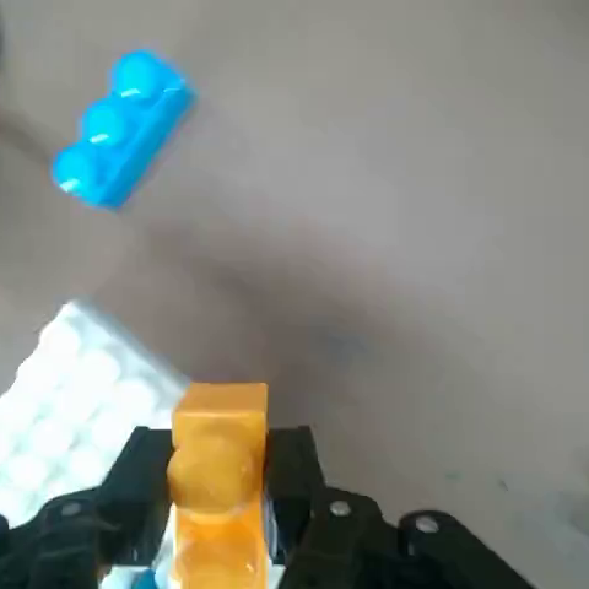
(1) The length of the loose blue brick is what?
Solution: The maximum extent of the loose blue brick is roughly 3.8 inches.
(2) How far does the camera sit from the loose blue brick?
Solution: Along the camera's viewing axis, the loose blue brick is 10.8 inches out.
